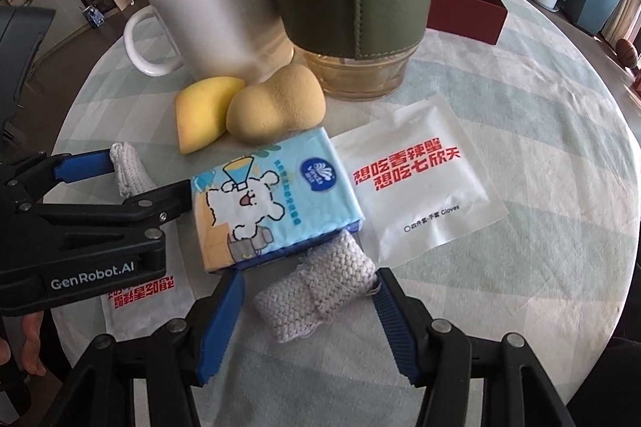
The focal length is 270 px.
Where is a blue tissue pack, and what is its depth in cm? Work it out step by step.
Location: (264, 206)
Endpoints: (196, 227), (347, 175)
Apparent size = sqrt((347 - 196)**2 + (227 - 175)**2) = 160 px
True size ~ 7.2 cm
Depth = focal length * true size / apparent size = 270 * 7.2 / 160 = 12.2 cm
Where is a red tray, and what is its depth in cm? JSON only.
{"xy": [470, 11], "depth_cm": 15.0}
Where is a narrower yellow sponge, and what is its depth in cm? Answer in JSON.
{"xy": [203, 102], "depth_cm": 13.9}
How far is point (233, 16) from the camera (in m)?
0.122
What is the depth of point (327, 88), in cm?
16.0
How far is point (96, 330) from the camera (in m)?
0.131
